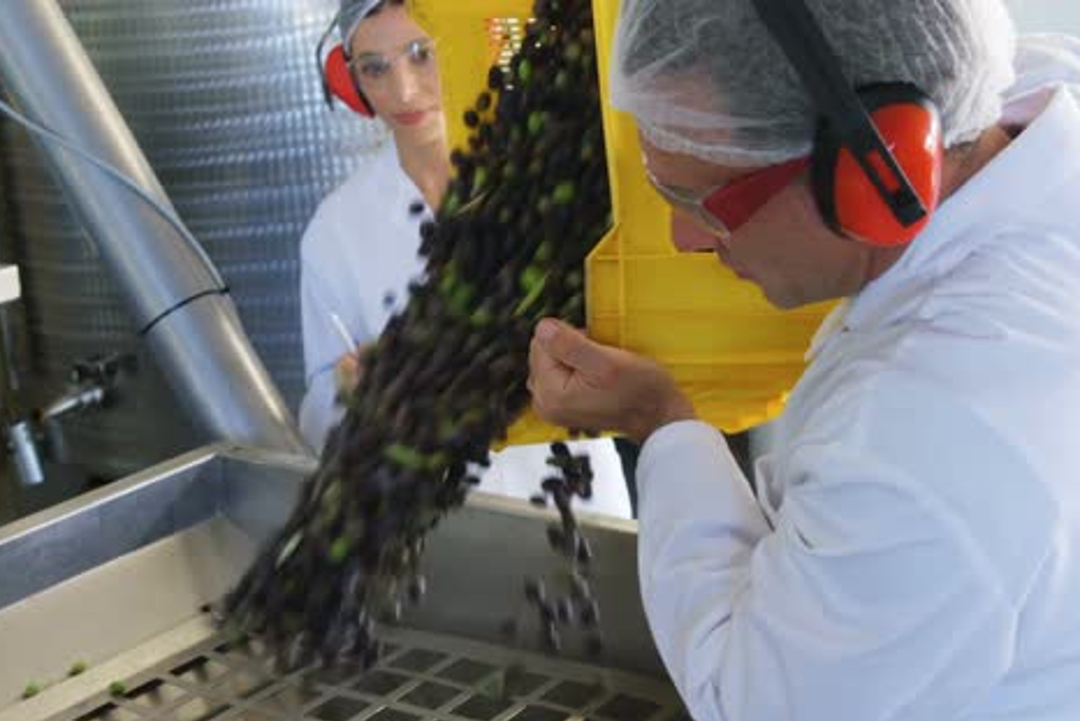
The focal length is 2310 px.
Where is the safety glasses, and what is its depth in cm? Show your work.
Position in the image: (731, 195)
Opposite edges: (673, 207), (807, 168)
Apparent size = √((807 − 673)² + (207 − 168)²) = 140 px
True size ≈ 9.5 cm
Depth = focal length × true size / apparent size = 2310 × 9.5 / 140 = 156.8 cm
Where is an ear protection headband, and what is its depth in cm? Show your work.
Position in the image: (339, 77)
Opposite edges: (320, 38), (365, 117)
Apparent size = √((365 − 320)² + (117 − 38)²) = 91 px
True size ≈ 9.8 cm
Depth = focal length × true size / apparent size = 2310 × 9.8 / 91 = 248.8 cm
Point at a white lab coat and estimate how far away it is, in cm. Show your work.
Position in the image: (371, 295)
Opposite edges: (316, 212), (608, 513)
Apparent size = √((608 − 316)² + (513 − 212)²) = 419 px
True size ≈ 48.4 cm
Depth = focal length × true size / apparent size = 2310 × 48.4 / 419 = 266.8 cm
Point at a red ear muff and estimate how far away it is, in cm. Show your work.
Position in the image: (856, 184)
Opposite edges: (849, 235), (918, 91)
Apparent size = √((918 − 849)² + (235 − 91)²) = 160 px
True size ≈ 10.4 cm
Depth = focal length × true size / apparent size = 2310 × 10.4 / 160 = 150.2 cm
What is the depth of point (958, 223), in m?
1.570
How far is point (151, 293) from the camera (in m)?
2.607
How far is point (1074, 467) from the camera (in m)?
1.488
